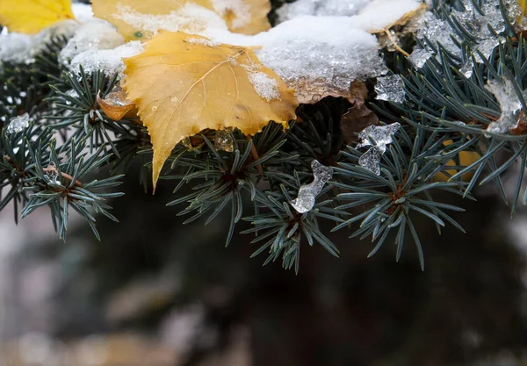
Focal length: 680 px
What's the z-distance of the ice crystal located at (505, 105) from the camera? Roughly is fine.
About 19 cm.

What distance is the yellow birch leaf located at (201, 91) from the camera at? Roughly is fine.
That's 21 cm.

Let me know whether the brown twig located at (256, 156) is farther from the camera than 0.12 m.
Yes

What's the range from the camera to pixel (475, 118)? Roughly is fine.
The depth is 20 cm.

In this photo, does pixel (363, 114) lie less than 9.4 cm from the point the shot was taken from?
No

